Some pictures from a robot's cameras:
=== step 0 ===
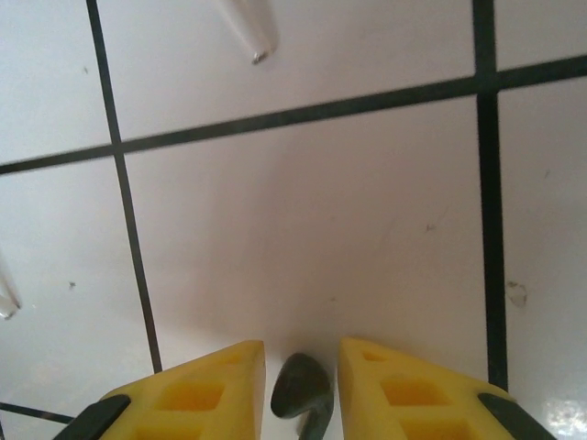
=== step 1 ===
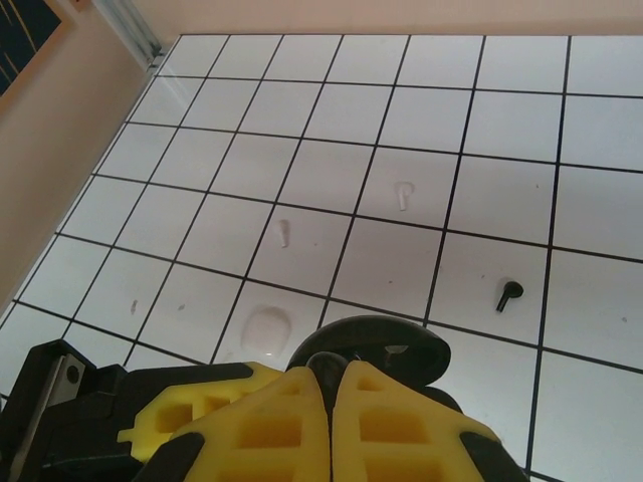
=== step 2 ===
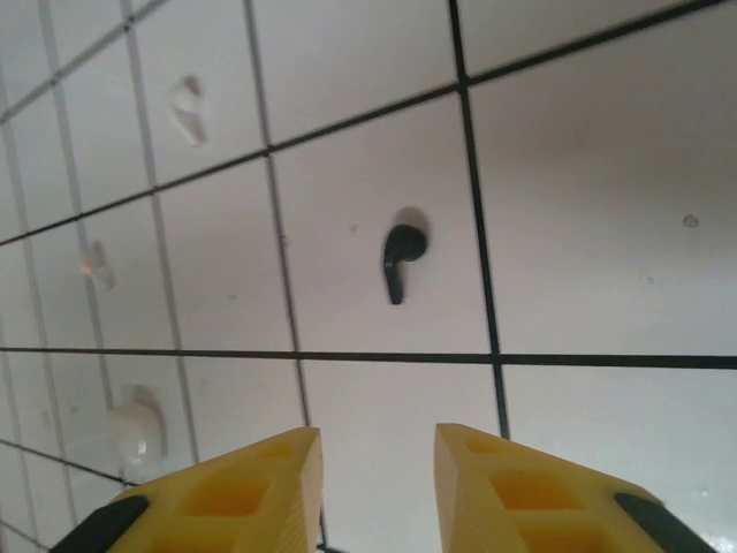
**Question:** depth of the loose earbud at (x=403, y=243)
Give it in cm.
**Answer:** about 18 cm

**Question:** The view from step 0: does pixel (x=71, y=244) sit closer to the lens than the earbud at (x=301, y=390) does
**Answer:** no

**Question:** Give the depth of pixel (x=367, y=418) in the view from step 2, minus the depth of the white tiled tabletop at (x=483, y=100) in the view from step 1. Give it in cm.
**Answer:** -27 cm

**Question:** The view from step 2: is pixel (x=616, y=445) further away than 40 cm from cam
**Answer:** no

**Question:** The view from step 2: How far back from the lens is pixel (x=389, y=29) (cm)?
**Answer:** about 18 cm

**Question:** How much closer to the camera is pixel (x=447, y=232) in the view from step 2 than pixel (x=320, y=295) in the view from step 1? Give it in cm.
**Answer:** 24 cm

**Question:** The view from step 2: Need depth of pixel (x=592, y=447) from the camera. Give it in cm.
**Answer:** about 15 cm

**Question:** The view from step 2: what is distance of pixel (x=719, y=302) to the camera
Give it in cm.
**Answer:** about 13 cm

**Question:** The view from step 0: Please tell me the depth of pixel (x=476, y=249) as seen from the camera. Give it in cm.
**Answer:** about 8 cm

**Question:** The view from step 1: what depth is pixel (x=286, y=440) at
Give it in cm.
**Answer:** about 7 cm

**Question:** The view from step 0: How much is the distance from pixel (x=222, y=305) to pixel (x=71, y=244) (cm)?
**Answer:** about 6 cm

